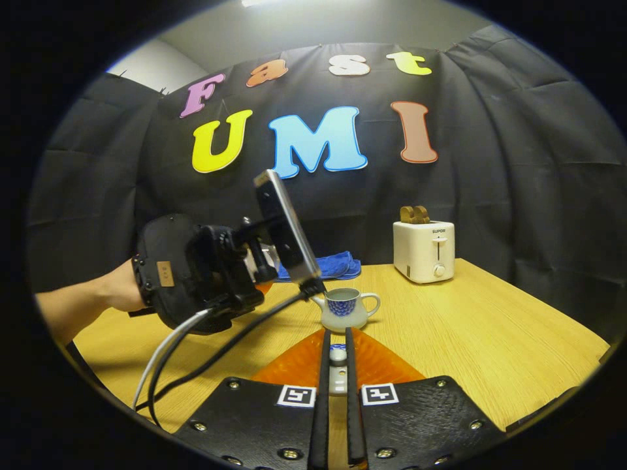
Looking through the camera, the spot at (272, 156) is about 71.1 cm away.
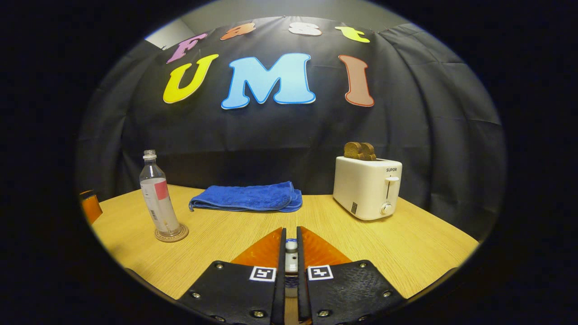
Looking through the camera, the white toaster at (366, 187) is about 29.1 cm away.
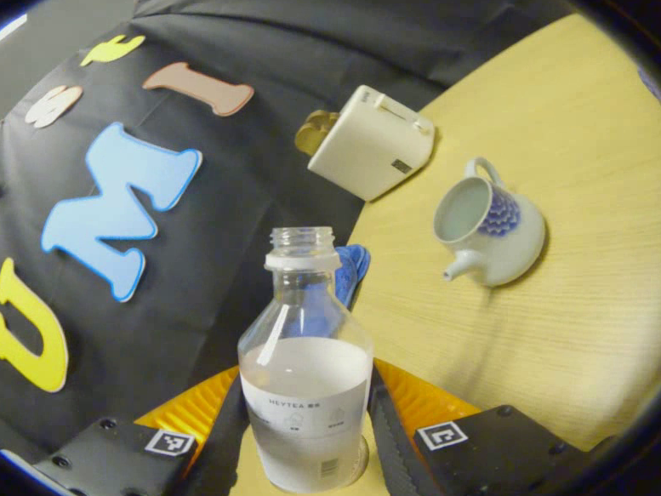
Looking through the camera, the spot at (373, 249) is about 50.0 cm away.
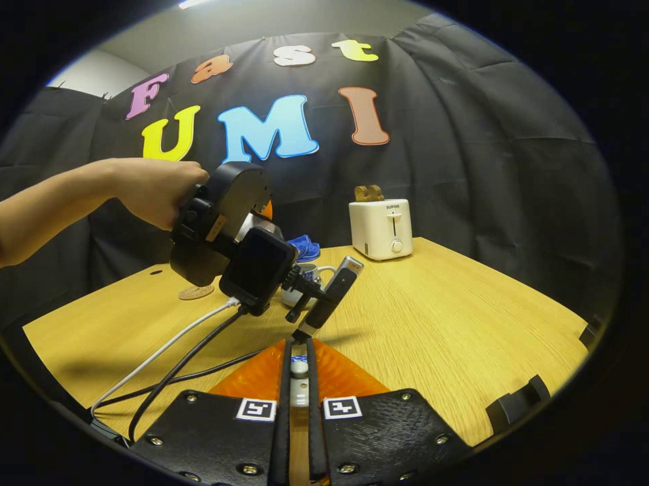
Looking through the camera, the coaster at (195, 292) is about 42.1 cm away.
